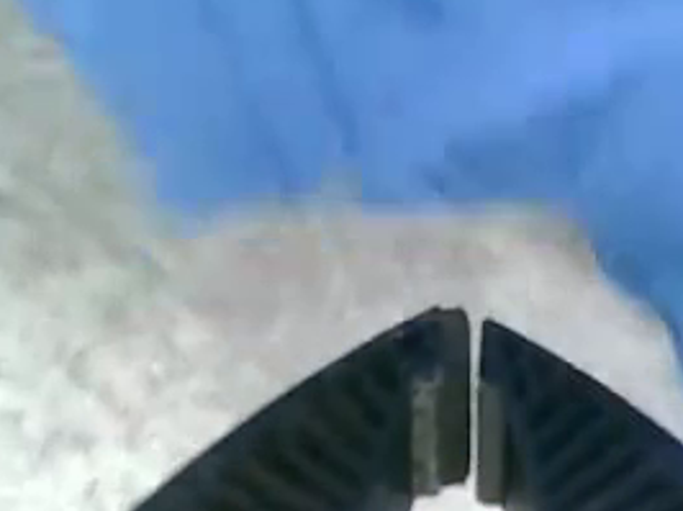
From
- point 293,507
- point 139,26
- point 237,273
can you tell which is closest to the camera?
point 293,507

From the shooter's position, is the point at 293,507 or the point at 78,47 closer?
the point at 293,507

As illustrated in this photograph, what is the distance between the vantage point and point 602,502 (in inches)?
4.00

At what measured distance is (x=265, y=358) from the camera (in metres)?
0.176

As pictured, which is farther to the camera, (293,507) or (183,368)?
(183,368)

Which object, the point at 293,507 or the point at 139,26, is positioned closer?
the point at 293,507

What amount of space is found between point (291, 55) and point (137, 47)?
1.8cm

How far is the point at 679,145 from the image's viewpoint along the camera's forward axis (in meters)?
0.130

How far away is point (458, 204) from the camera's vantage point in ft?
0.475

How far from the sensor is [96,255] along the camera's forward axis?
16.6cm

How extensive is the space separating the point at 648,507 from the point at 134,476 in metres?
0.122

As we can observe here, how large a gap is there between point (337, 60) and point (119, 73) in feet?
0.087

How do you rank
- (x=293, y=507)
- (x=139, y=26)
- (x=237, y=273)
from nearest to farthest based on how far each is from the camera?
(x=293, y=507) → (x=139, y=26) → (x=237, y=273)

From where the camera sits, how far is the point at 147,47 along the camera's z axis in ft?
0.448

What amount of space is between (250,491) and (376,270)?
5.7 cm

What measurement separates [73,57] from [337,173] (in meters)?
0.033

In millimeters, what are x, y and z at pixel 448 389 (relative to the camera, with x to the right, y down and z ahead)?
(11, 14, 123)

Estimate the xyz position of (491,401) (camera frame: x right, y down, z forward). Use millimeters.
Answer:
(16, 15, 122)

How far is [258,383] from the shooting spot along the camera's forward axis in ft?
0.592

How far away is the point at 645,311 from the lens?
153 mm

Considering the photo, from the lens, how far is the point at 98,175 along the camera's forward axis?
0.154m

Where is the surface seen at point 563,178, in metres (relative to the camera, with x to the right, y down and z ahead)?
(0.027, -0.009, 0.138)

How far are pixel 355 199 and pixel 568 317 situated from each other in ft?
0.111
